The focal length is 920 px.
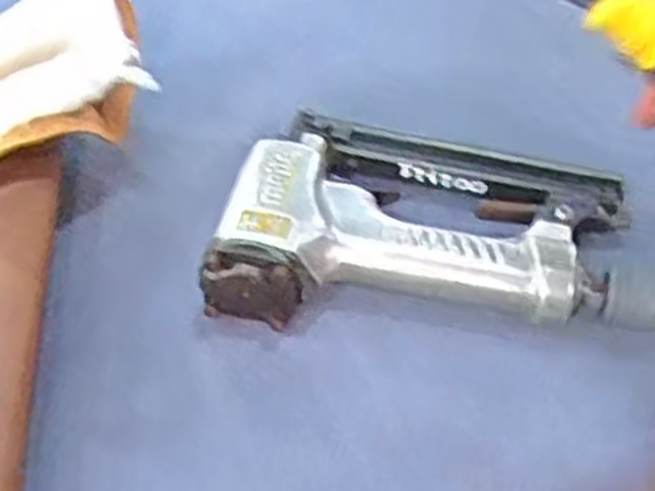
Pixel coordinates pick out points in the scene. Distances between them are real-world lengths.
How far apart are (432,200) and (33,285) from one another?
0.676ft

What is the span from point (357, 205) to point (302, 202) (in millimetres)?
33

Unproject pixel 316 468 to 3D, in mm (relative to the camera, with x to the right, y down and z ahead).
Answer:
(-4, 96, 397)

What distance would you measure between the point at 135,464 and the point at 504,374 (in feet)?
0.554

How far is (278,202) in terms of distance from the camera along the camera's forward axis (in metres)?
0.435

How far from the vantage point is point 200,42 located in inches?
22.57

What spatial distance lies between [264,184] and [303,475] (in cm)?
14.0

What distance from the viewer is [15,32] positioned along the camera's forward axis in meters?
0.444

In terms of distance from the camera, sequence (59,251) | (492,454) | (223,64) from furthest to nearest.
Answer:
1. (223,64)
2. (59,251)
3. (492,454)

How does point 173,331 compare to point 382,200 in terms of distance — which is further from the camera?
point 382,200

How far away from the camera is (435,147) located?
493 mm

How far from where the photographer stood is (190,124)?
535 mm

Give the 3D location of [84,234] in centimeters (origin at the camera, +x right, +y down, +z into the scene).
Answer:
(-12.3, -0.6, 47.3)

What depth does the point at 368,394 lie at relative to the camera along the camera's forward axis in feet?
1.370

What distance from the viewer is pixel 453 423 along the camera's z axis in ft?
1.349

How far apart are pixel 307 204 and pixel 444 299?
79 millimetres

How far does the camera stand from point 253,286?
419 millimetres

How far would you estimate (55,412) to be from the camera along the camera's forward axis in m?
0.401

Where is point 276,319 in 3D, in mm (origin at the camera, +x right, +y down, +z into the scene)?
(-24, 35, 433)

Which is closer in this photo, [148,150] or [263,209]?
[263,209]

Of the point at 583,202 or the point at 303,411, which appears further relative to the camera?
the point at 583,202

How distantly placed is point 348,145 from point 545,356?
155 millimetres

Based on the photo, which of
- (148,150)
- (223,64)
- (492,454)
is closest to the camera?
(492,454)
